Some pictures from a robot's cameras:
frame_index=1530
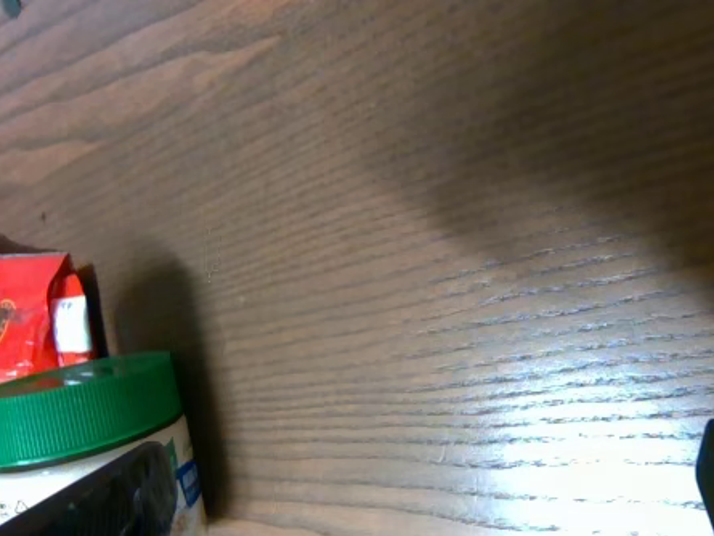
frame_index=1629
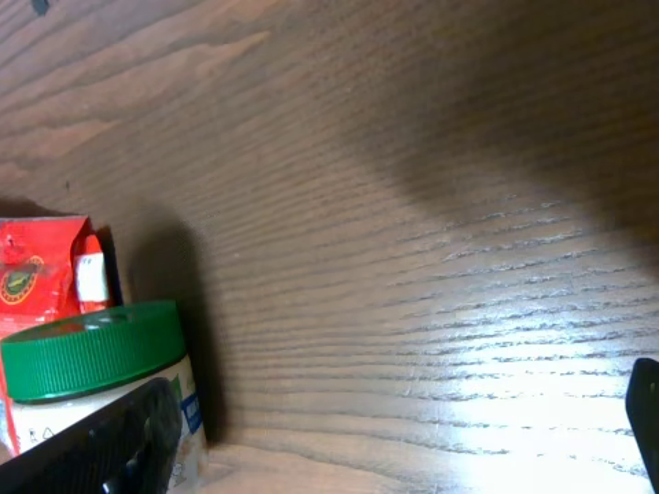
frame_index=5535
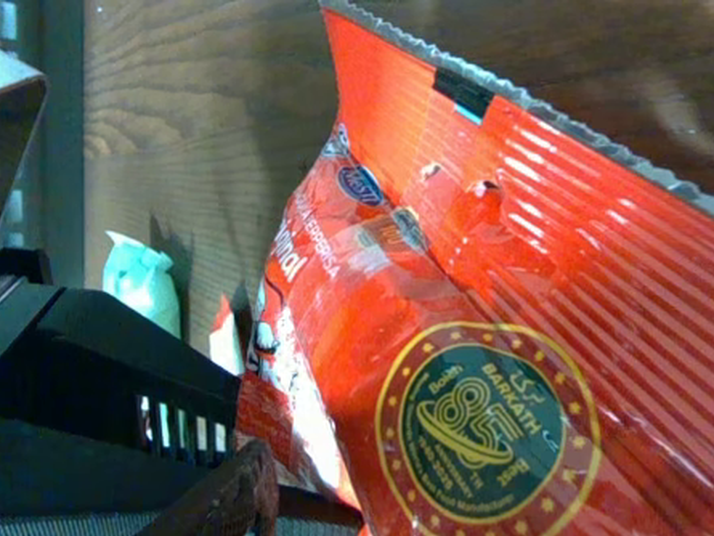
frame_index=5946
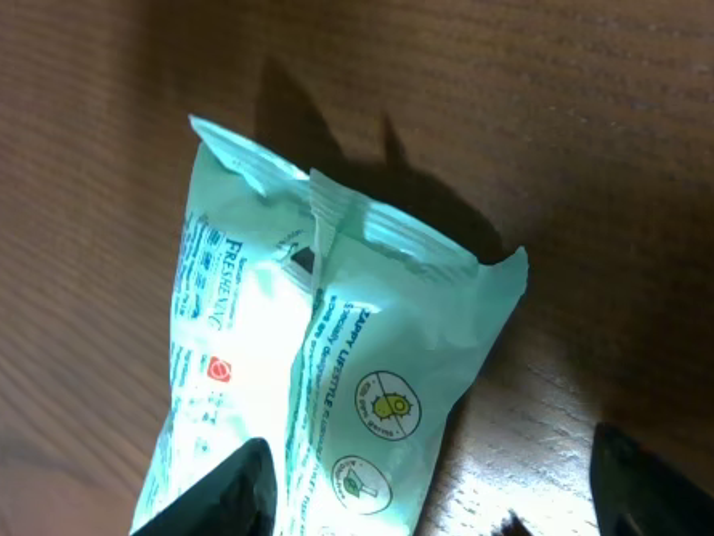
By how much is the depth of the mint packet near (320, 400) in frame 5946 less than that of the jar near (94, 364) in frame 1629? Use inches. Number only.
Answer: 3
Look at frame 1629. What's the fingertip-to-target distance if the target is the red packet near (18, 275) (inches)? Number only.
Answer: 10
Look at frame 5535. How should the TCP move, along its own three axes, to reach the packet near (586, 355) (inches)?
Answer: right 1, up 1, back 0
